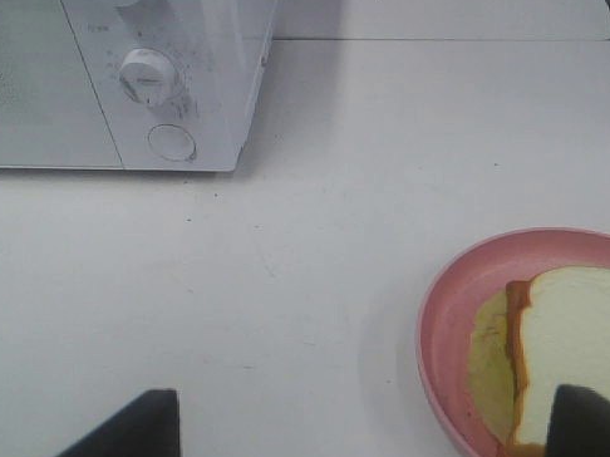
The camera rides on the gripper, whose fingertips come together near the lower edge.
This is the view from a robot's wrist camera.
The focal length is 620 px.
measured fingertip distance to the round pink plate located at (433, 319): 29.7 cm
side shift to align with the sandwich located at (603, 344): right 14.3 cm
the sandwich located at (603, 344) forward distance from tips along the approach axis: 21.9 cm
